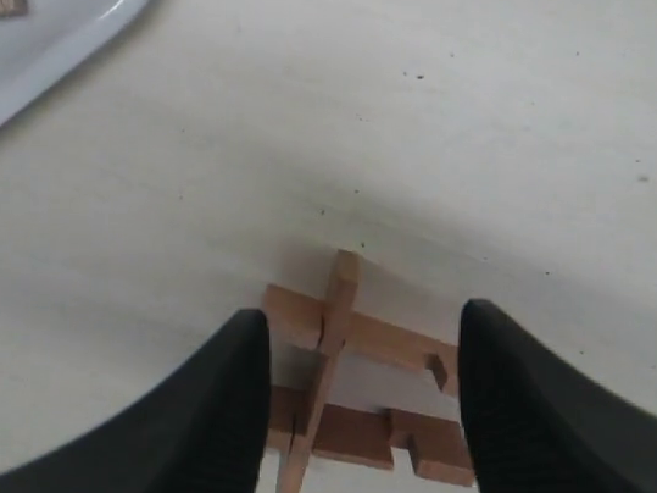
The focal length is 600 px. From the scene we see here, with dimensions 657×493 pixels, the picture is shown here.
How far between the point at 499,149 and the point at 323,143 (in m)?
0.054

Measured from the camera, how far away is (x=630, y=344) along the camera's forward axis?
20.2cm

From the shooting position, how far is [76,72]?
6.86 inches

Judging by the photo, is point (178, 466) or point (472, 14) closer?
point (178, 466)

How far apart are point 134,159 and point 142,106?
0.016m

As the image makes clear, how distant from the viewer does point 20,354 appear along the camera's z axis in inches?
7.78

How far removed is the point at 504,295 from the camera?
196 mm

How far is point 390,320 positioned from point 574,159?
7.7 centimetres

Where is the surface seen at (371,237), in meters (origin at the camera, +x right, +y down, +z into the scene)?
(0.014, -0.003, 0.190)

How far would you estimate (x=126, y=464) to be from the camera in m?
0.067

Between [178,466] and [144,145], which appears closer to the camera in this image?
[178,466]

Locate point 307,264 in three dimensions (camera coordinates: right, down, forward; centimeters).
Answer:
(-0.7, 0.6, 19.2)

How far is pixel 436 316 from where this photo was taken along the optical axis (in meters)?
0.198

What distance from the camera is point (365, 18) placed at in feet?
0.565

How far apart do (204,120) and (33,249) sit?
0.066 m

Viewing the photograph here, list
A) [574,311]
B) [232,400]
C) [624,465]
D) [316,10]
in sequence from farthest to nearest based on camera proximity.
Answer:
1. [574,311]
2. [316,10]
3. [232,400]
4. [624,465]

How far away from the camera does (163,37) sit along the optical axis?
17.2cm

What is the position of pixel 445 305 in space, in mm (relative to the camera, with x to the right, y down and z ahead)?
(38, 19, 197)

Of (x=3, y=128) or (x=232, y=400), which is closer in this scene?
(x=232, y=400)

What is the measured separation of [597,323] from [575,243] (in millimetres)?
29

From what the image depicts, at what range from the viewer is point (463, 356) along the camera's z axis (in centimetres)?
11.5

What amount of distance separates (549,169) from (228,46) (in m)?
0.104

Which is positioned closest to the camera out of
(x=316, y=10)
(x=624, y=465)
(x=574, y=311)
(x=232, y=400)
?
(x=624, y=465)
